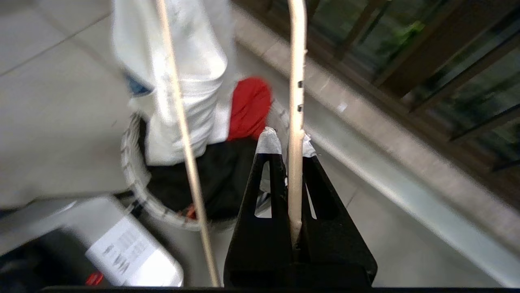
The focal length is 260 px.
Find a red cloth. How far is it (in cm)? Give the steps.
Pixel: (252, 94)
Edges: (247, 136), (254, 77)
Apparent size = √((254 - 247)² + (136 - 77)²) = 59 px
Real size ≈ 13.7 cm
Distance from the camera = focal length × real size / apparent size = 260 × 13.7 / 59 = 60.4 cm
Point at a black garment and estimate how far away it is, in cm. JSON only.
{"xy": [224, 164], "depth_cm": 57.6}
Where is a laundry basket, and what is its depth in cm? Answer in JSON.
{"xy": [138, 175], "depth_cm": 54.4}
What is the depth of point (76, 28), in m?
1.01
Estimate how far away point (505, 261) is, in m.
0.77
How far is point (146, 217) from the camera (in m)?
0.77
